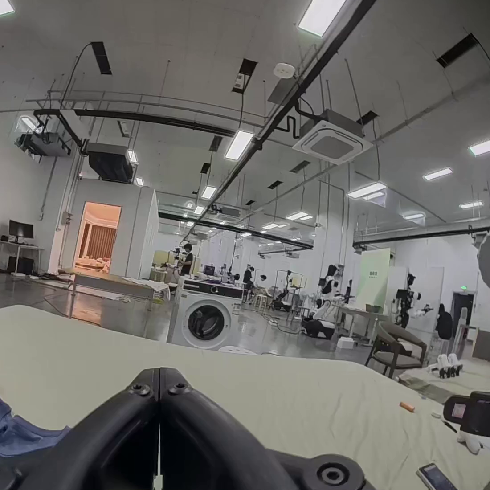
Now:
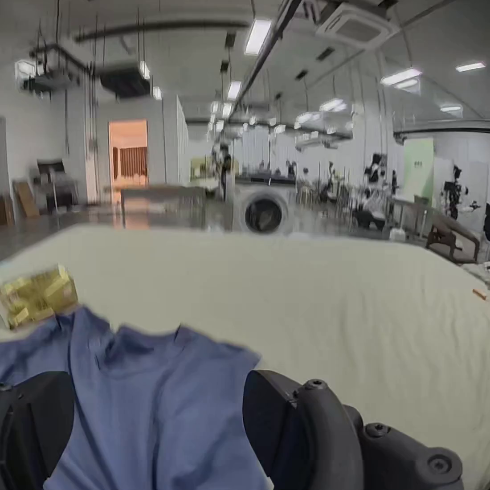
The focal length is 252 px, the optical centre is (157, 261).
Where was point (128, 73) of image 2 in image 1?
[115, 157]
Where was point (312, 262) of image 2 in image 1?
[226, 382]
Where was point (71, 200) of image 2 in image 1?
[32, 267]
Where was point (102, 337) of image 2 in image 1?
[1, 420]
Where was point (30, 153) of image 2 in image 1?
[6, 209]
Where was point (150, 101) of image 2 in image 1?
[130, 188]
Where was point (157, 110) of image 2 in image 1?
[133, 199]
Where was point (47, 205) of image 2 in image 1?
[8, 265]
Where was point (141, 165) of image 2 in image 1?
[108, 246]
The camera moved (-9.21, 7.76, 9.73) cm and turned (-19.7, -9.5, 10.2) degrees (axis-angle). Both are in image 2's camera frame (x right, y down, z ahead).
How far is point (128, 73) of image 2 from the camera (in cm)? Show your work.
In image 1: (115, 157)
Lens distortion: too large to triangulate
Depth by eye ≈ 479.6 cm
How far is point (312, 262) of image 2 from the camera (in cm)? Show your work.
In image 1: (226, 382)
Lens distortion: too large to triangulate
Depth by eye ≈ 74.7 cm
